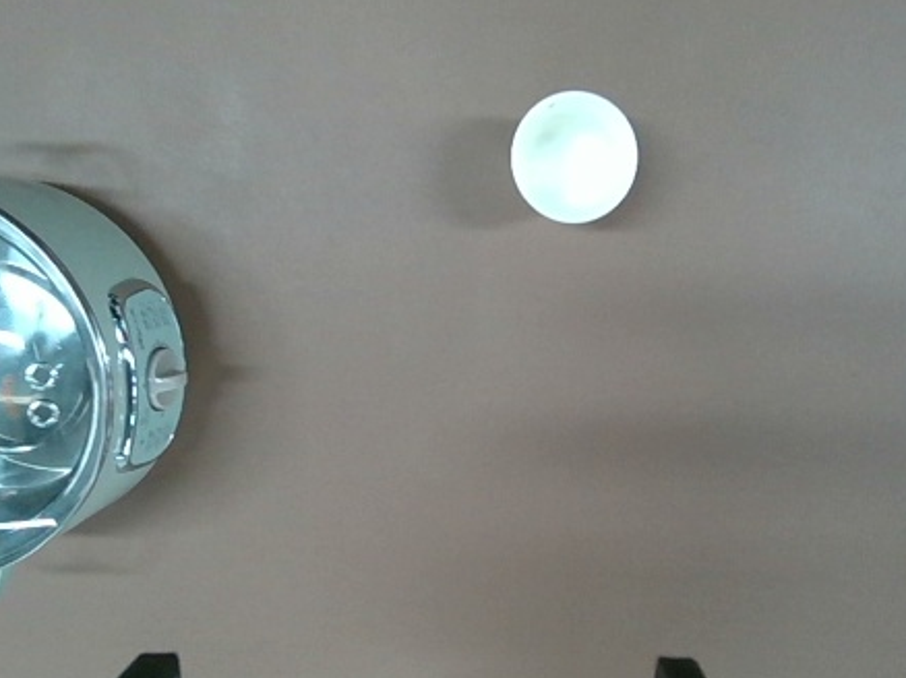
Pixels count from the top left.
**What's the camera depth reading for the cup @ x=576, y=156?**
0.541 metres.

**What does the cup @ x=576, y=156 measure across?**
0.079 metres.

